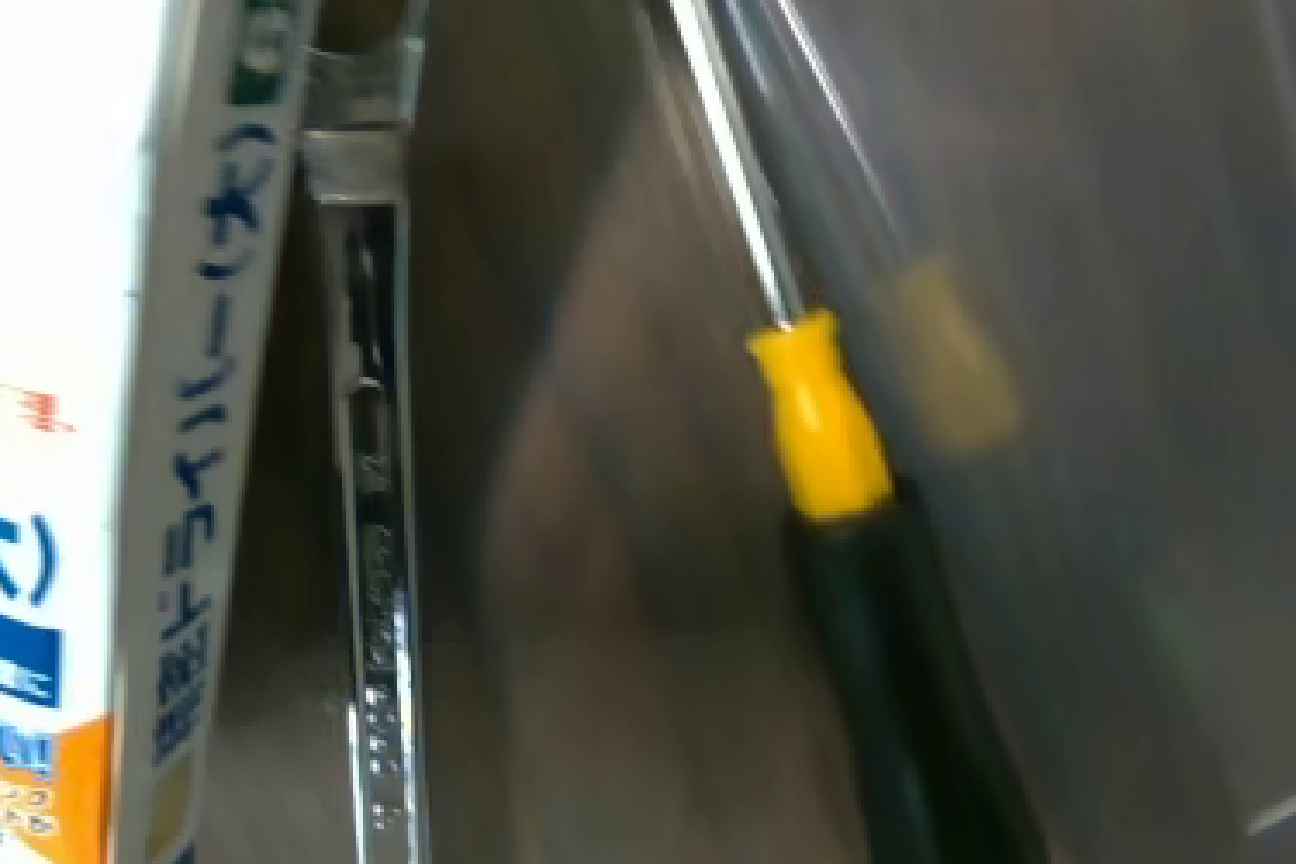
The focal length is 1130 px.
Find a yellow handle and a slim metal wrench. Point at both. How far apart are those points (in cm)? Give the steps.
Yellow handle: pixel (824, 423), depth: about 13.7 cm
Slim metal wrench: pixel (361, 88), depth: about 13.1 cm
Gap in the image plane: about 6.8 cm
Depth gap = 13.7 - 13.1 = 0.6 cm
Total distance = sqrt(gap in the image plane^2 + depth gap^2) = sqrt(6.8^2 + 0.6^2) = 6.8 cm
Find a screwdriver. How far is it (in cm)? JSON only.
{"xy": [952, 834], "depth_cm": 15.2}
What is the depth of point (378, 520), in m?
0.14
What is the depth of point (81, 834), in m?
0.11
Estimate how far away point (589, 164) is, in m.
0.14
